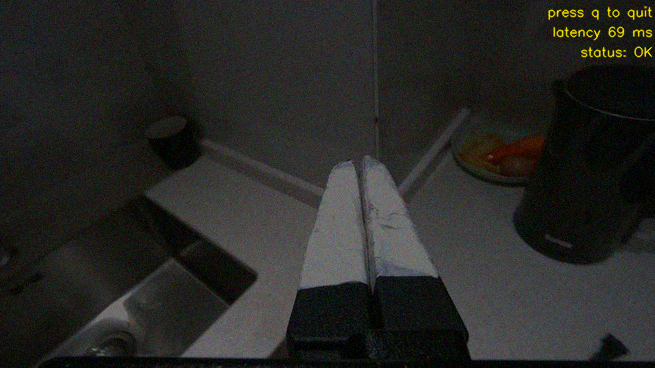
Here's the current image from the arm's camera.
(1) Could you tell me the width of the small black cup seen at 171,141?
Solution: 3.4 in or so.
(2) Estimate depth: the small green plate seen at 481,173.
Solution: Looks like 24.7 in.
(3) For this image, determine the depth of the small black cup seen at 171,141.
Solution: 28.4 in or so.
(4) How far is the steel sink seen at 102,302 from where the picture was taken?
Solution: Around 29.5 in.
